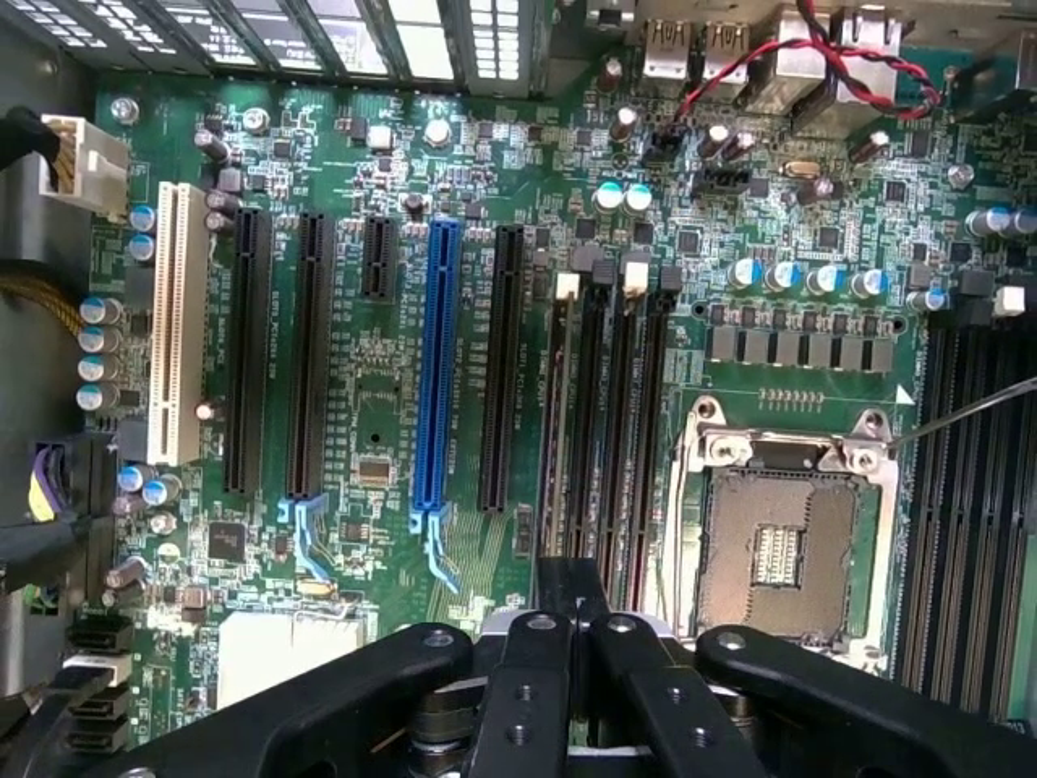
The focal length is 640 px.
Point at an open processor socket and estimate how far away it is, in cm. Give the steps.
Pixel: (778, 535)
Endpoints: (701, 526), (893, 540)
Span in pixels = √((893 - 701)² + (540 - 526)²) = 193 px
True span ≈ 6.6 cm
Depth = focal length · true span / span in pixels = 640 · 6.6 / 193 = 21.9 cm
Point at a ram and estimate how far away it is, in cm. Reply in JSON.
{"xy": [556, 423], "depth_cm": 20.8}
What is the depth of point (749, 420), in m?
0.210
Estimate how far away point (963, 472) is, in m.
0.210
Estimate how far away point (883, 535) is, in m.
0.212
